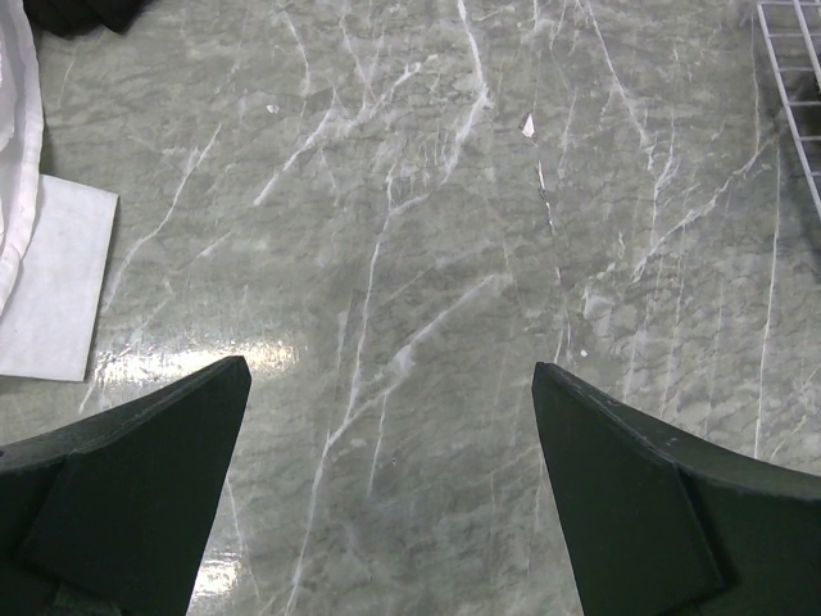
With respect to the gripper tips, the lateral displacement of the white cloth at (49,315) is 18 cm left.
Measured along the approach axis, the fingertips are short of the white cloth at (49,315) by 8 cm.
